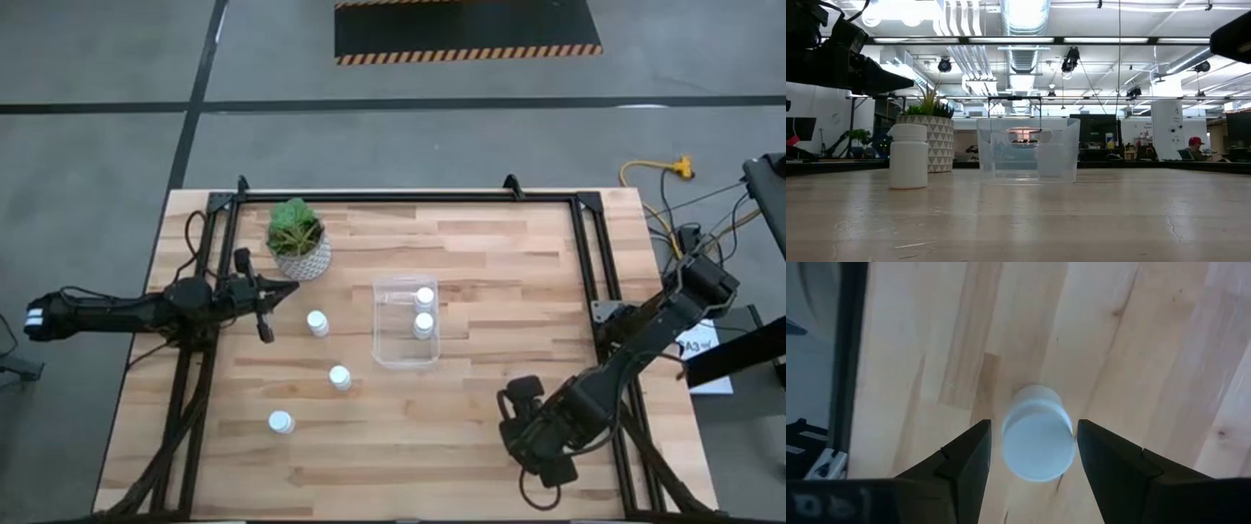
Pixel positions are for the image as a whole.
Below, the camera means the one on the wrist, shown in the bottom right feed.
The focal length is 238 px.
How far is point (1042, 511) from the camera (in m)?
0.202
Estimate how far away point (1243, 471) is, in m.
0.180
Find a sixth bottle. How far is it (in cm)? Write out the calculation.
Location: (1036, 442)
Edge pixels: (1001, 432), (1072, 432)
Apparent size = 1072 - 1001 = 71 px
True size ≈ 3.5 cm
Depth = focal length × true size / apparent size = 238 × 3.5 / 71 = 11.7 cm
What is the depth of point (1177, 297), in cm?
16.0
